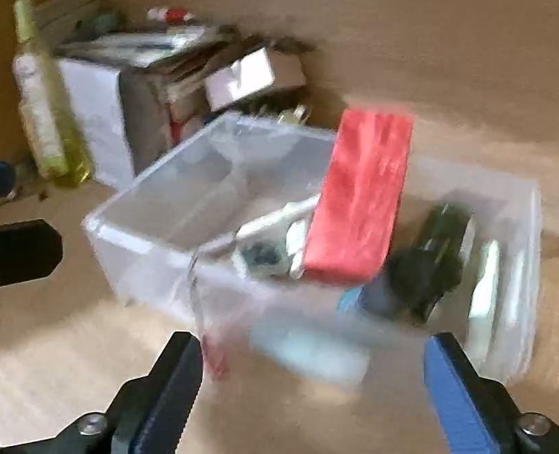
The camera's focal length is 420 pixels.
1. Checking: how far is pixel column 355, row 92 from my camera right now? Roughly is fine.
40 centimeters
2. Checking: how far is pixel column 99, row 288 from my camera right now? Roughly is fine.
31 centimeters
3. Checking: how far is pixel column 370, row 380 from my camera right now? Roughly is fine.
20 centimeters
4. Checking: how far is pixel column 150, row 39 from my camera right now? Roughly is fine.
36 centimeters
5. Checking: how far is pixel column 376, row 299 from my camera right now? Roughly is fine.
18 centimeters
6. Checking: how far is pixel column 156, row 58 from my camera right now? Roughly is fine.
34 centimeters
